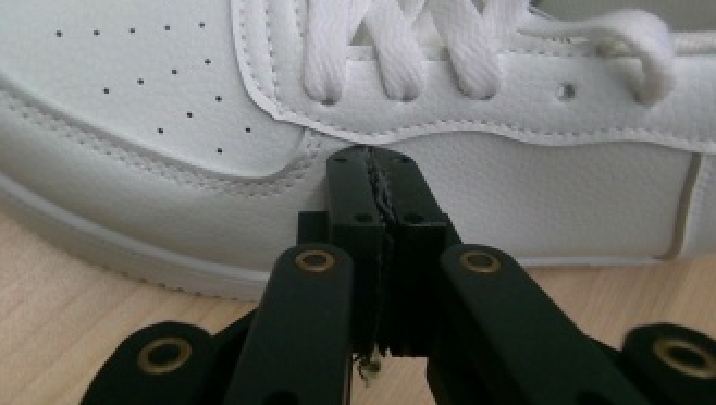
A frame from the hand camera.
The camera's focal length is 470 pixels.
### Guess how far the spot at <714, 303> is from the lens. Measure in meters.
around 0.215 m

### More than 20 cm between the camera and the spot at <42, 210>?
no

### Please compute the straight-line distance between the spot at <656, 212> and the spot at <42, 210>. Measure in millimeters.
around 175 mm

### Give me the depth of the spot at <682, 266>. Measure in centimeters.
around 21.4 cm

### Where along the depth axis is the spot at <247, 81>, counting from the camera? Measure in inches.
around 4.2 in

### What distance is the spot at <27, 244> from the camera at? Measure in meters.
around 0.125 m

